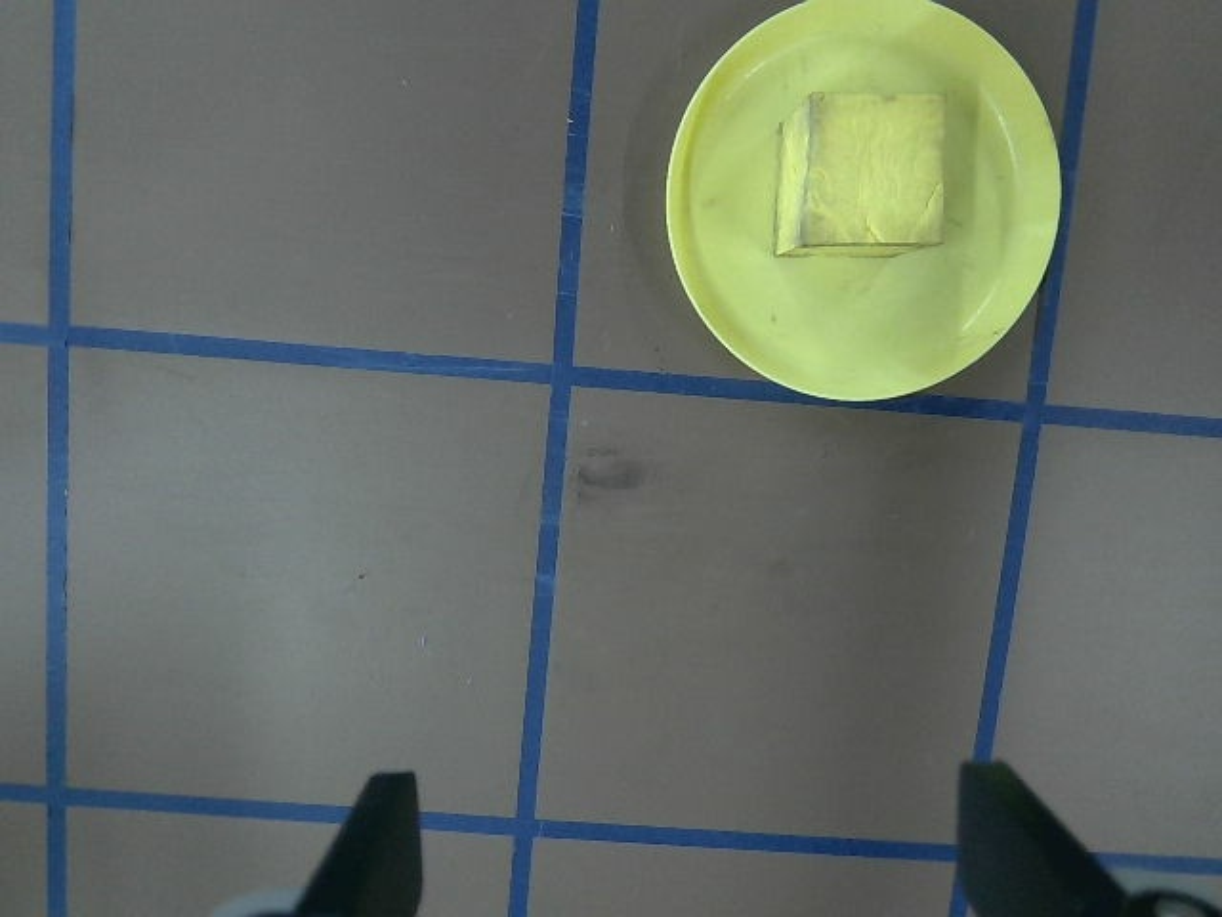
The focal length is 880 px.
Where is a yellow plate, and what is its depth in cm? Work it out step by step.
Pixel: (850, 329)
Edges: (667, 200), (1058, 200)
Size in the image = 1058 − 667 = 391 px
True size ≈ 18.2 cm
Distance = focal length × true size ÷ size in the image = 880 × 18.2 ÷ 391 = 41.0 cm
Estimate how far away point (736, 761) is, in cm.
46.2
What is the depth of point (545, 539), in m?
0.443
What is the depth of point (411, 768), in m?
0.458
